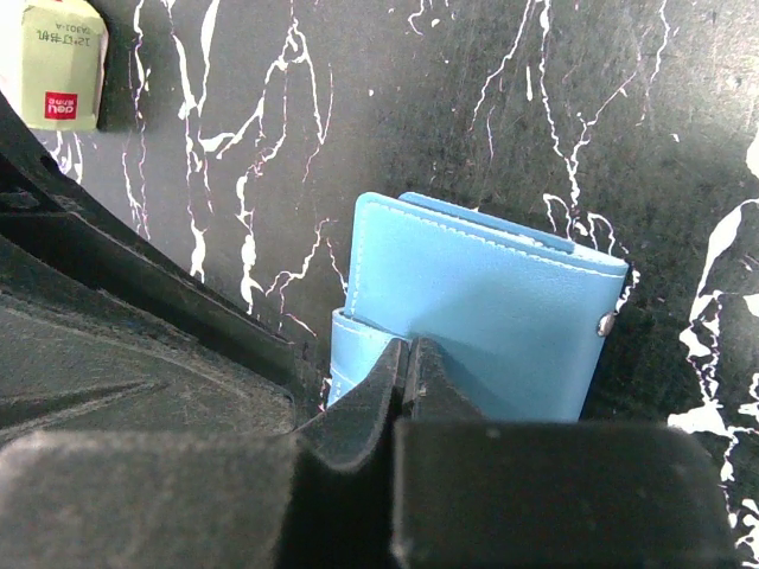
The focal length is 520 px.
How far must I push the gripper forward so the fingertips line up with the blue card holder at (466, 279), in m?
0.009 metres
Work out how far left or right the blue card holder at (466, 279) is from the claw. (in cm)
1.6 centimetres right
